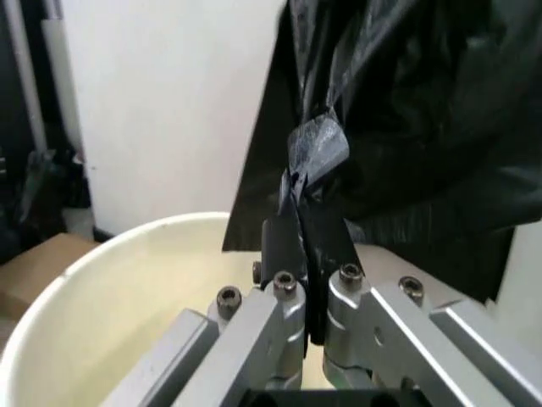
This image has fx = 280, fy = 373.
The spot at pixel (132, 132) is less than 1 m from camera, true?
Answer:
yes
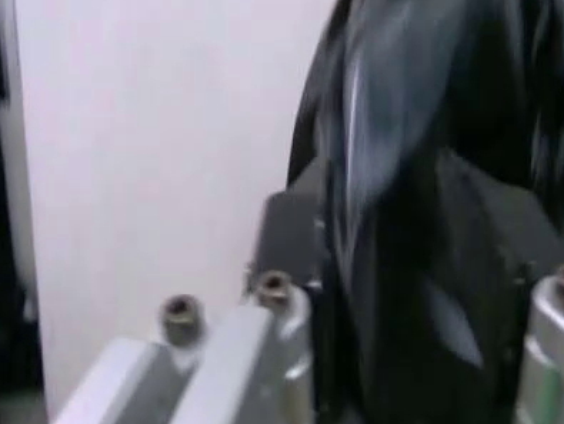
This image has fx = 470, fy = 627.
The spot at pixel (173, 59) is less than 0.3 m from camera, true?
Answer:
no
